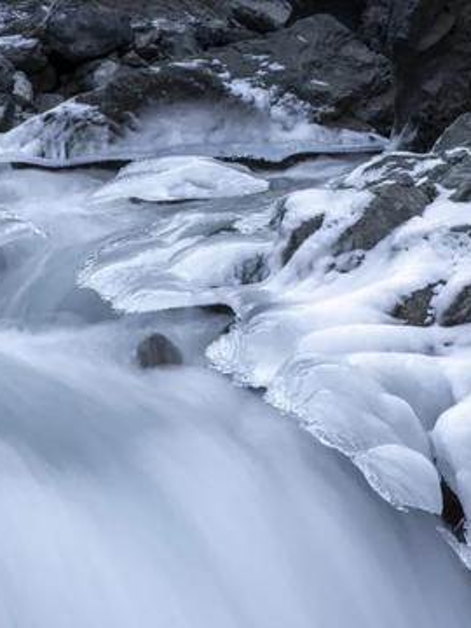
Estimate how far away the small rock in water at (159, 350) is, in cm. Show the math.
Opposite edges: (135, 356), (182, 356)
True size ≈ 23.0 cm
Apparent size = 182 - 135 = 47 px
Focal length ≈ 970 px
Distance = focal length · true size / apparent size = 970 · 23.0 / 47 = 474.7 cm
